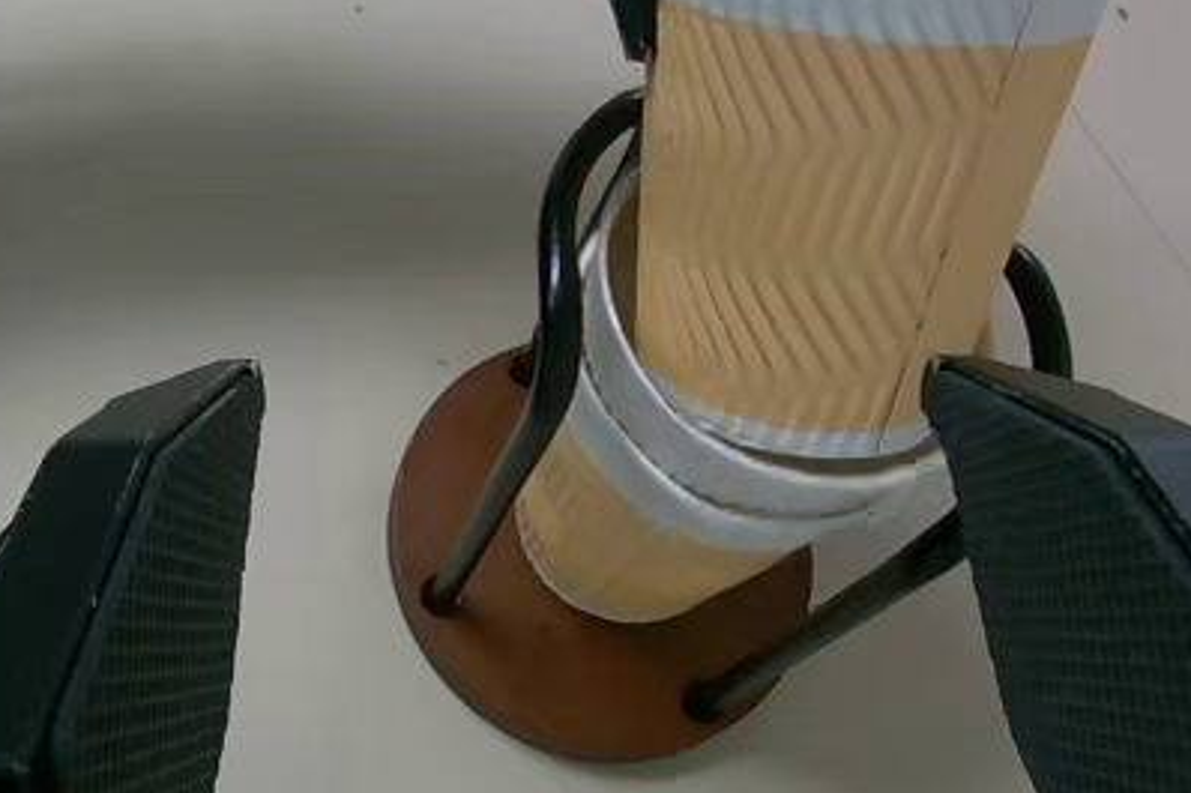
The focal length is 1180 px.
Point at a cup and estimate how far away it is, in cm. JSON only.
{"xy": [881, 16], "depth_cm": 14.3}
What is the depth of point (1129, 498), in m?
0.07
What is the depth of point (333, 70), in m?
0.35
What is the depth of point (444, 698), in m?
0.27
